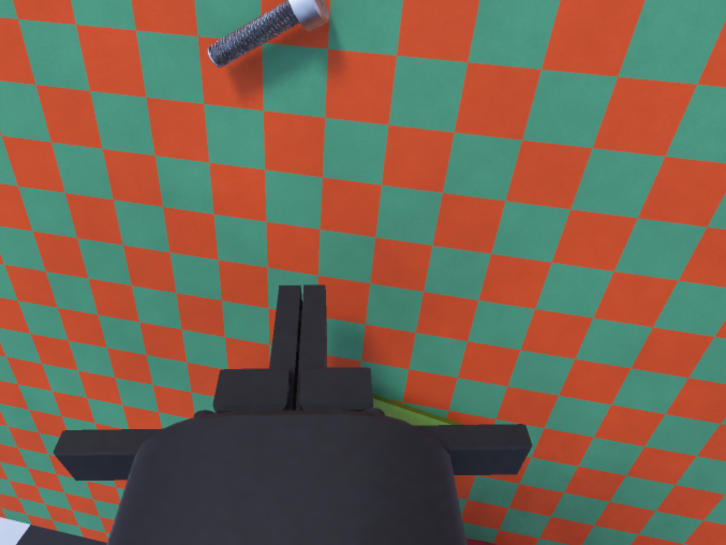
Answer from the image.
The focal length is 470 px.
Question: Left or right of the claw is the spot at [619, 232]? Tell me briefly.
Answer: In this image, the spot at [619, 232] sits on the gripper's right.

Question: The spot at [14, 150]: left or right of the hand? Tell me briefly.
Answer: For alignment with the spot at [14, 150], the direction of travel is left.

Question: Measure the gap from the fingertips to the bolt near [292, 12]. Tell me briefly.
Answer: The separation between the fingertips and the bolt near [292, 12] measures 0.081 m.

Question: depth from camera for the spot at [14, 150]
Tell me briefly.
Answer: The depth of the spot at [14, 150] is 0.157 m.

